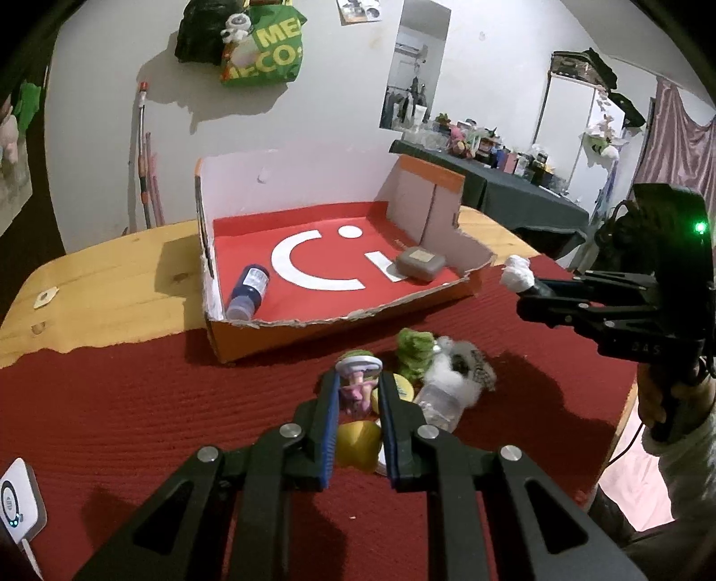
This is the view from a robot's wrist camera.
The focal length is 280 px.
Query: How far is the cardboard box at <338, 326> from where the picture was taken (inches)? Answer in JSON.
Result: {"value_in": 8}
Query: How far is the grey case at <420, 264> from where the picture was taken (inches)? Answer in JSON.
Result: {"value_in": 12}
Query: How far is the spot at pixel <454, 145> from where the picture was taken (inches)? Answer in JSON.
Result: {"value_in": 47}
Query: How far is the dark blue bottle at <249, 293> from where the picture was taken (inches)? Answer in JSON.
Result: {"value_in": 9}
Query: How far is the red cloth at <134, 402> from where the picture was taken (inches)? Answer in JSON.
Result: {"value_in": 6}
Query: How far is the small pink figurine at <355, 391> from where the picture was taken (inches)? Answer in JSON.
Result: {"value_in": 4}
